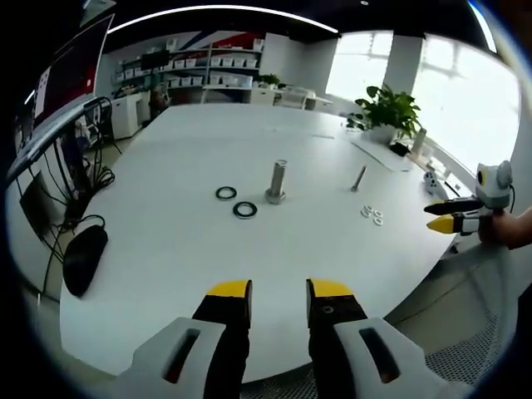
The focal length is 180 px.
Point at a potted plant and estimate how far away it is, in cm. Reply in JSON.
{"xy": [386, 112], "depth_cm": 74.1}
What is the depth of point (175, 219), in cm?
22.2
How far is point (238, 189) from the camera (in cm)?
29.8
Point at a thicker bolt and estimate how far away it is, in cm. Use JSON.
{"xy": [276, 183], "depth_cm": 26.7}
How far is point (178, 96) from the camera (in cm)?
367.6
